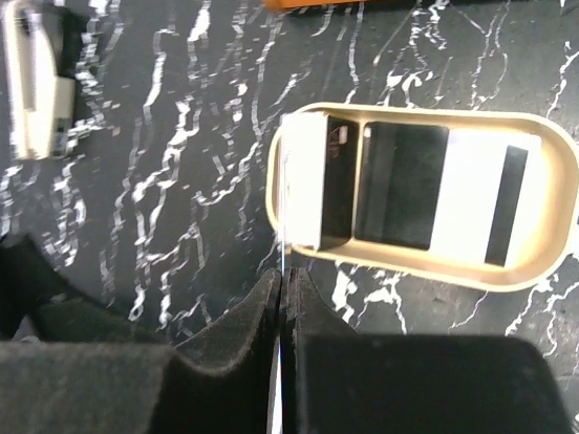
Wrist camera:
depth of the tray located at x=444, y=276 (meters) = 0.258
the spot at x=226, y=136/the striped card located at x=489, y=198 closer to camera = striped card located at x=489, y=198
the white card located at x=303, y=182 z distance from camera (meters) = 0.263
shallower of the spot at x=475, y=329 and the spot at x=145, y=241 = spot at x=475, y=329
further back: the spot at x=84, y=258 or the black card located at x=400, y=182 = spot at x=84, y=258
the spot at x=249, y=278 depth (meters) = 0.360
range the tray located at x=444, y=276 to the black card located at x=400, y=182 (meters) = 0.073
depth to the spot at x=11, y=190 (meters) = 0.492
